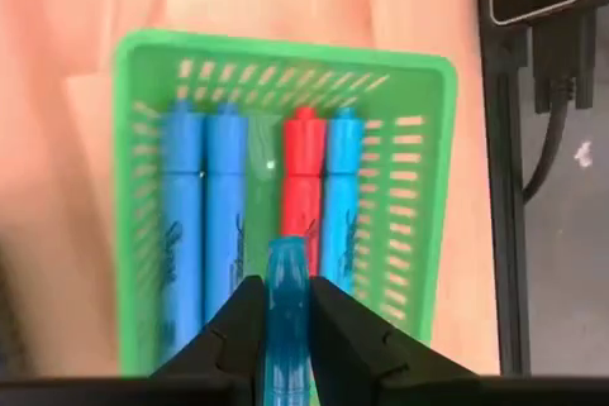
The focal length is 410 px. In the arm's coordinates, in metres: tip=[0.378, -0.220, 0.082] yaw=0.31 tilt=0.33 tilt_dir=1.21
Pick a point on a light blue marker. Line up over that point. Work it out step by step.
Light blue marker: pixel (285, 270)
Spot straight below the gripper: (242, 258)
Error right in the image ≈ -0.004 m
Error up in the image ≈ 0.010 m (measured in the arm's xy plane; from this camera angle, the point appears below the landing spot)
Image right, in the arm's axes = (cos(yaw), sin(yaw)) = (cos(0.31), sin(0.31)) = (0.952, 0.305)
Image up, in the arm's axes = (-sin(yaw), cos(yaw)) = (-0.305, 0.952)
Move = error right · image right + error up · image up = -0.004 · (0.952, 0.305) + 0.010 · (-0.305, 0.952) = (-0.007, 0.008) m
Target = tip + move = (0.378, -0.220) + (-0.007, 0.008) = (0.371, -0.212) m
Length of the move = √((-0.007)² + 0.008²) = 0.011 m
Lined up before moving (within 0.02 m)? 0.011 < 0.02, so yes
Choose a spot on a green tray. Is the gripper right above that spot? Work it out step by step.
Green tray: pixel (414, 186)
Spot straight below the gripper: (242, 258)
Error right in the image ≈ 0.062 m
Error up in the image ≈ 0.030 m
Image right, in the arm's axes = (cos(yaw), sin(yaw)) = (cos(0.31), sin(0.31)) = (0.952, 0.305)
Image up, in the arm's axes = (-sin(yaw), cos(yaw)) = (-0.305, 0.952)
Move = error right · image right + error up · image up = 0.062 · (0.952, 0.305) + 0.030 · (-0.305, 0.952) = (0.050, 0.047) m
Target = tip + move = (0.378, -0.220) + (0.050, 0.047) = (0.428, -0.173) m
Length of the move = √(0.050² + 0.047²) = 0.069 m
Lined up (within 0.02 m)? 0.069 ≥ 0.02, so no
